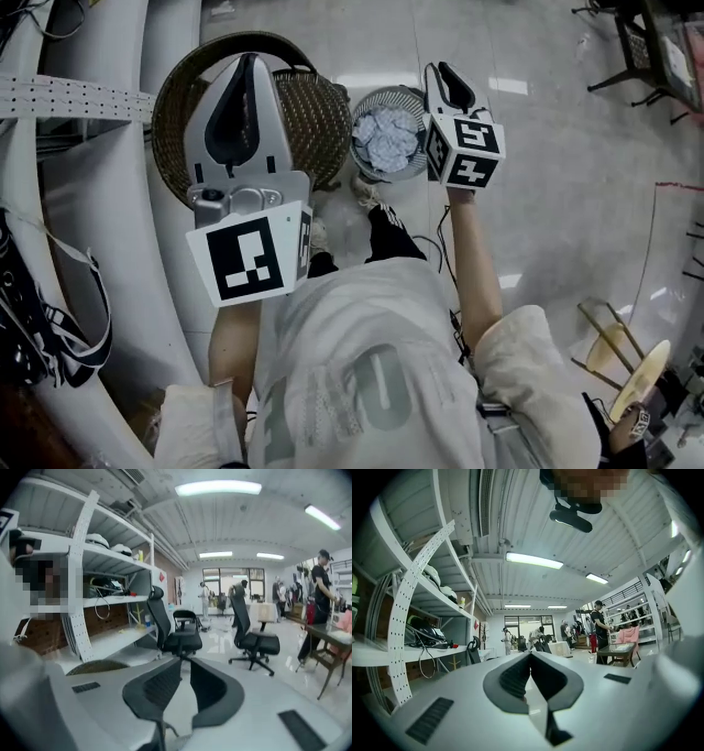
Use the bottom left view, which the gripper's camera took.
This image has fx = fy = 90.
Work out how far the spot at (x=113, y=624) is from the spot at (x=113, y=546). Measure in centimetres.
Approximately 122.7cm.
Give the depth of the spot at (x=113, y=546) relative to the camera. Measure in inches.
It's 45.2in away.
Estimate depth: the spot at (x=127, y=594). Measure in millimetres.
That's 896mm.
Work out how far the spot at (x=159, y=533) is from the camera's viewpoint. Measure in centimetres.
Roughly 182.5cm from the viewpoint.
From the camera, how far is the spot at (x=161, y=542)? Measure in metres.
Depth: 2.252m.
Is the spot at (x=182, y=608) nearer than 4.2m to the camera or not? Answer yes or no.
Yes.
